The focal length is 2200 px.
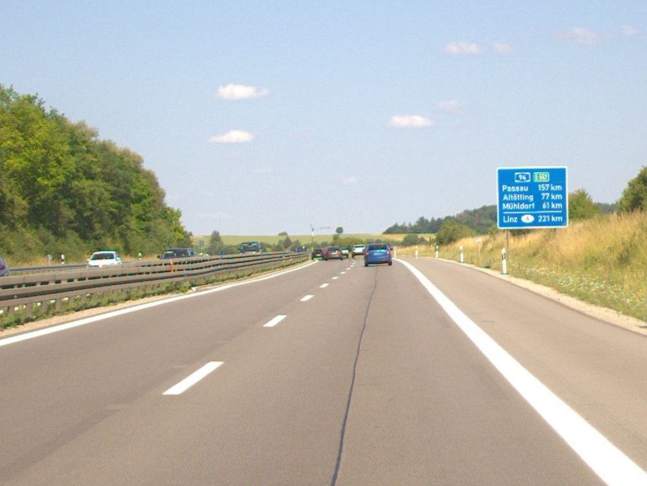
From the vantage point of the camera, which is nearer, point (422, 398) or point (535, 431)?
point (535, 431)

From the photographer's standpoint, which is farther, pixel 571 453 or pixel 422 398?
pixel 422 398

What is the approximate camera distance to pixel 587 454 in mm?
15717

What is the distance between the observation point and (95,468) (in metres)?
14.6

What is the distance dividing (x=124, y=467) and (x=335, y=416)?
4.43 meters

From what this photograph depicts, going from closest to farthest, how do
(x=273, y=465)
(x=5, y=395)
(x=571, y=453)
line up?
(x=273, y=465)
(x=571, y=453)
(x=5, y=395)

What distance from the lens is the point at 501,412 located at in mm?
19058

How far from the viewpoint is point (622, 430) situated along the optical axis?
17548 mm

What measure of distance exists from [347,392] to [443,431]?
443 cm

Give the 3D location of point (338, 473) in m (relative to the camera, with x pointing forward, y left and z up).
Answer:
(14.23, -0.10, -1.48)

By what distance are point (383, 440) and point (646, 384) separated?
7.45 meters

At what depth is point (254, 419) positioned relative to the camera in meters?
18.6

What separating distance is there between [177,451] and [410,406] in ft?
13.9

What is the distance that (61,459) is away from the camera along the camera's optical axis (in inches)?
596

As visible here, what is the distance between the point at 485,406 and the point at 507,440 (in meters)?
3.05

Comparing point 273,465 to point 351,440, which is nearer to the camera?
point 273,465

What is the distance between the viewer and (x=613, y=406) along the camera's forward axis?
20.0 meters

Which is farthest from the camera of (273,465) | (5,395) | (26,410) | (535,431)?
(5,395)

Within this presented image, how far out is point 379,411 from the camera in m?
19.4

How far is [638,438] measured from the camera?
16.8 m

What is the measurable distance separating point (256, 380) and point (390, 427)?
6216 millimetres

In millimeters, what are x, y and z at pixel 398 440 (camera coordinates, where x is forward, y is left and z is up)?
(16659, -567, -1487)

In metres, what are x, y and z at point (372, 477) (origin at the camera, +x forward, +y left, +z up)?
(14.08, -0.31, -1.49)
